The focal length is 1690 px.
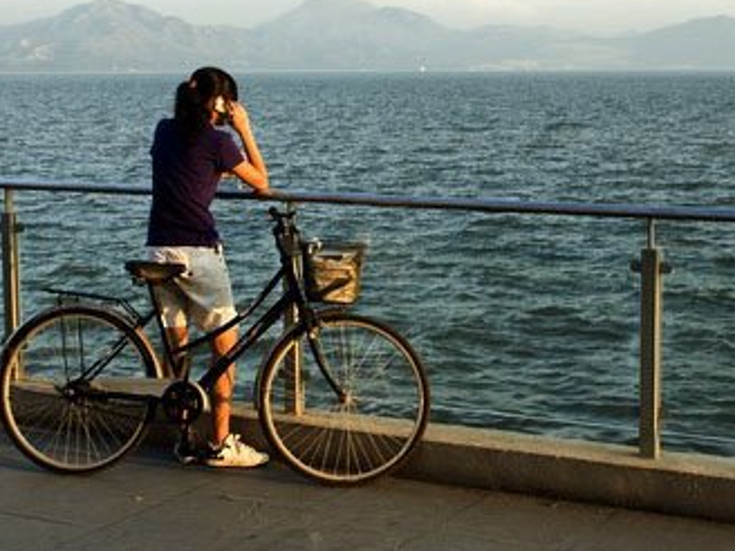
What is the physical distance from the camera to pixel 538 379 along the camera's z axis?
8611 millimetres

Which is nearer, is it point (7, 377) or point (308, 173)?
point (7, 377)

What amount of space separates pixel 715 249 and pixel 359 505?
66.9 inches

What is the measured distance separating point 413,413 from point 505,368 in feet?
4.97

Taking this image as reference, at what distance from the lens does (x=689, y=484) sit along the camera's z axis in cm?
624

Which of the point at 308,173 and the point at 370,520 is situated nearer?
the point at 370,520

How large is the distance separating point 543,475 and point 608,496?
28 cm

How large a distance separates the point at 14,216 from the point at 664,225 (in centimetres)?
348

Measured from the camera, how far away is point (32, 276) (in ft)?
28.0

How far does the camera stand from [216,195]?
24.0ft

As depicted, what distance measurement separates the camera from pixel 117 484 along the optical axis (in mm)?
6949

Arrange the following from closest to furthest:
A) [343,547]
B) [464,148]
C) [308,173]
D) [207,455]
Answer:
[343,547]
[207,455]
[308,173]
[464,148]

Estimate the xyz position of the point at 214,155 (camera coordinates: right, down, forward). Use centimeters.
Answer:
(-63, -49, 696)

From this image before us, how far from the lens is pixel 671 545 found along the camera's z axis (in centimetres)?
593

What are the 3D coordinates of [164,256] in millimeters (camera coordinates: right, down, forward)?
(-840, -79, 7040)

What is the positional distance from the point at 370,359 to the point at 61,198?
232cm

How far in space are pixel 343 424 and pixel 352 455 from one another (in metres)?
0.14

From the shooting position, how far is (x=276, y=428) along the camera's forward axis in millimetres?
7137

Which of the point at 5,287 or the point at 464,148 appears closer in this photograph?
the point at 5,287

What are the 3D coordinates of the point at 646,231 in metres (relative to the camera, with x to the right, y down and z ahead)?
(1.09, -0.17, 6.62)

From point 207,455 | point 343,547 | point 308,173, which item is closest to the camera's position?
point 343,547

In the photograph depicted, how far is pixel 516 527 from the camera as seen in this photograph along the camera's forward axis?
6.18 m

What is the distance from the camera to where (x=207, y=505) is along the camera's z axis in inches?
259
